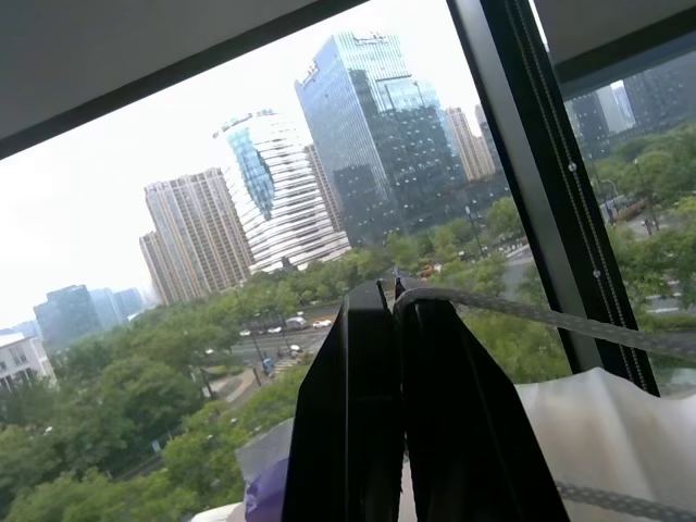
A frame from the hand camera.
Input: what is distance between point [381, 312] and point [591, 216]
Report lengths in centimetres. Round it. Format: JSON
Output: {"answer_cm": 90}
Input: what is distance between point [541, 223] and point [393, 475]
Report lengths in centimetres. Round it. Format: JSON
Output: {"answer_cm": 93}
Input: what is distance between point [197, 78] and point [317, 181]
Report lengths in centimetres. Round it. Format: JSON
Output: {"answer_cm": 33}
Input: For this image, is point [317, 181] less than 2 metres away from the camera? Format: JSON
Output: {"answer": true}
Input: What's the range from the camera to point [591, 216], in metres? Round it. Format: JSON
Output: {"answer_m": 0.84}
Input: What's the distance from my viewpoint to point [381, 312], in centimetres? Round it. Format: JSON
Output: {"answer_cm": 8}
